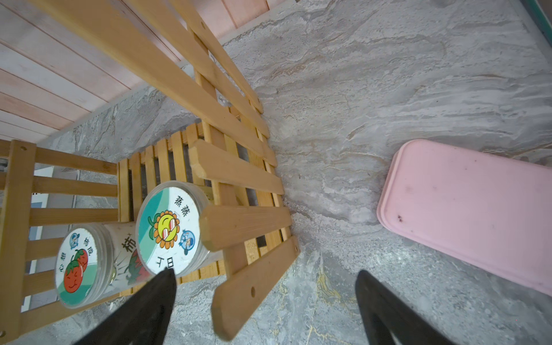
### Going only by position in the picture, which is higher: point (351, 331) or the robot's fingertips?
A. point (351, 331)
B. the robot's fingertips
B

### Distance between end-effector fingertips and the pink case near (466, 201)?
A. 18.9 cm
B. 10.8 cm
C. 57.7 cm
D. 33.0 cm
A

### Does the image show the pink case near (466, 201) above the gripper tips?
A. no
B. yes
B

